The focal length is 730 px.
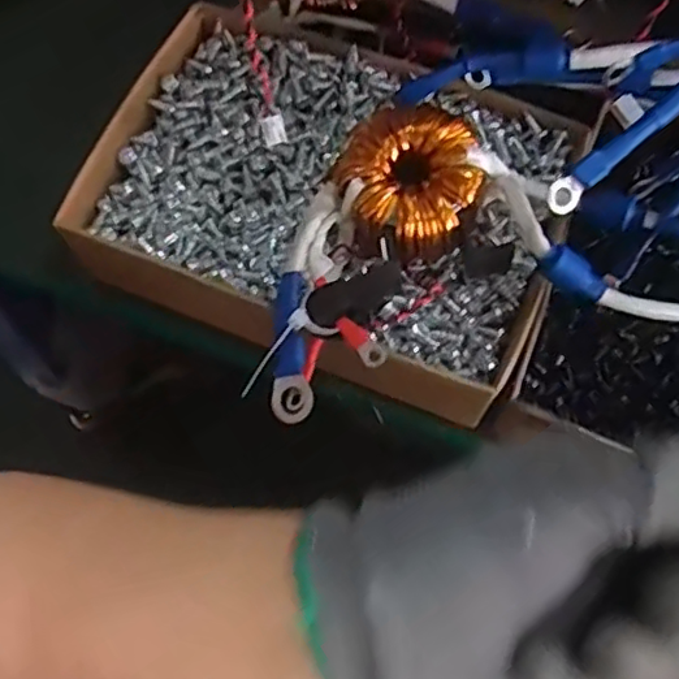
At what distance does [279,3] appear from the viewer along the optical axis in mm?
381

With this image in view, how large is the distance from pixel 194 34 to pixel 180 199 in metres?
0.093

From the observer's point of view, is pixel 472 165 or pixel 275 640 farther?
pixel 472 165

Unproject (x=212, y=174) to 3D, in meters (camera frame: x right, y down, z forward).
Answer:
(-0.059, -0.077, 0.341)

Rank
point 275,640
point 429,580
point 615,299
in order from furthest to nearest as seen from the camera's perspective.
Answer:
1. point 615,299
2. point 275,640
3. point 429,580

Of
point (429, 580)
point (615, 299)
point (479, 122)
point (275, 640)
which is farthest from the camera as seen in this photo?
point (479, 122)

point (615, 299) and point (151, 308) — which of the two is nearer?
point (615, 299)

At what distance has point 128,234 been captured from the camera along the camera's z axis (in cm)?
33.3

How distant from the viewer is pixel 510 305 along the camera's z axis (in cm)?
31.9

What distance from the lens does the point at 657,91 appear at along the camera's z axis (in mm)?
336

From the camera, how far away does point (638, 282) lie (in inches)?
12.75

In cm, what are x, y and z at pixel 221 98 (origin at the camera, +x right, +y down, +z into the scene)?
(-5.7, -11.6, 35.4)

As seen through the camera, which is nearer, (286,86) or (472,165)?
(472,165)

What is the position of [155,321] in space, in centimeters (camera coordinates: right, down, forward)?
(-9.3, -0.9, 37.0)

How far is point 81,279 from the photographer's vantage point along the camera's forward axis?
0.362 m

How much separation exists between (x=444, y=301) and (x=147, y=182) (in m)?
0.149

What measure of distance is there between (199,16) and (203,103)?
0.156 feet

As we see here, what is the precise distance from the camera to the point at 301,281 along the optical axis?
0.292m

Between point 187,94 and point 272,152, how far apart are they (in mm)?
54

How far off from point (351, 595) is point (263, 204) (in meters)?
0.198

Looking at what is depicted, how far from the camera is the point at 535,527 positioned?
182 mm

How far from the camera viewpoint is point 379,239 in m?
0.303

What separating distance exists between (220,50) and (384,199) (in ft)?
0.444
